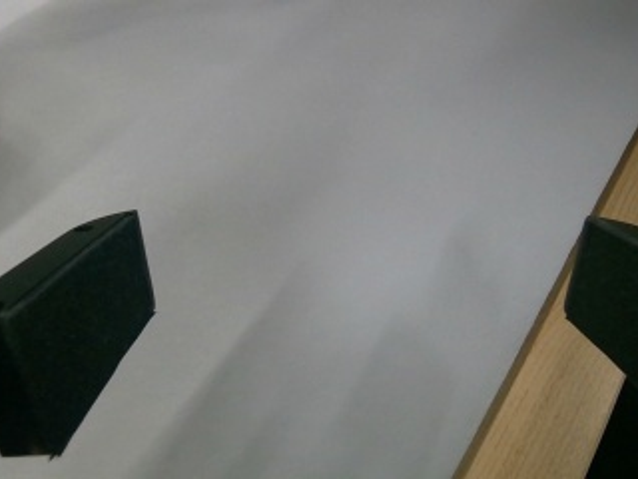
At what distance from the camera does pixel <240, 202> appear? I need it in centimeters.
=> Approx. 15.5 cm.
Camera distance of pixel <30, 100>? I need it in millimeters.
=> Approx. 187 mm.
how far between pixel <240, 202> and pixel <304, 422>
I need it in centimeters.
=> Approx. 7.7 cm.
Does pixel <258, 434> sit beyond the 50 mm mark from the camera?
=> Yes.
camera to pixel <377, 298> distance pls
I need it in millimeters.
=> Approx. 135 mm.
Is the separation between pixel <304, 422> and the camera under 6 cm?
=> No.
